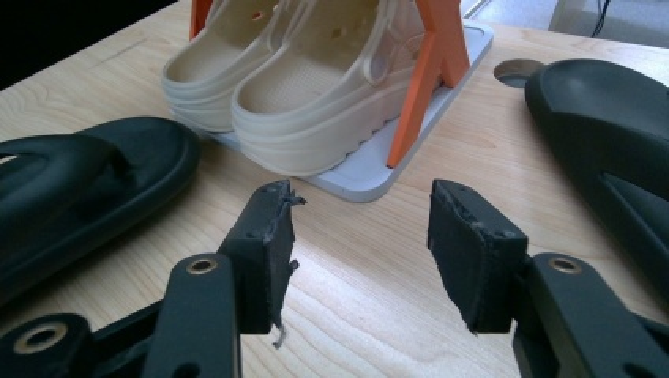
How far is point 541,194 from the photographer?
0.739ft

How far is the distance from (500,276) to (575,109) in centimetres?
21.9

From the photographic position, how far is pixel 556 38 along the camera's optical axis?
343mm

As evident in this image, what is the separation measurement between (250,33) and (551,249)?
0.31 metres

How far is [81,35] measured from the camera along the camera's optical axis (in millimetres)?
583

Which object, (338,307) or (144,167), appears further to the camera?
(144,167)

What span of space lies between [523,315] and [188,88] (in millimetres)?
270

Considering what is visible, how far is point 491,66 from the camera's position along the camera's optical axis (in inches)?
12.86

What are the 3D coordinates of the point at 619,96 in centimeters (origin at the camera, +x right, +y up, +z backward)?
(19.9, 6.4, -23.7)

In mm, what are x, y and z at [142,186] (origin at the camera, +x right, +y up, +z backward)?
(-132, 1, -236)

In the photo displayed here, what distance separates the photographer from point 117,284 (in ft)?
0.75

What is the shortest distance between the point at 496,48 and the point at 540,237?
226 mm

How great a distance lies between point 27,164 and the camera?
0.685ft

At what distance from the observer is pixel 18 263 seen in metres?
0.19

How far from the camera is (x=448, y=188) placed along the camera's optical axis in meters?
0.10

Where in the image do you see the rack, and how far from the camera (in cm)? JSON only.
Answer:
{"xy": [420, 96], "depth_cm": 23.0}

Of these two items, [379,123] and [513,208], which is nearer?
[513,208]
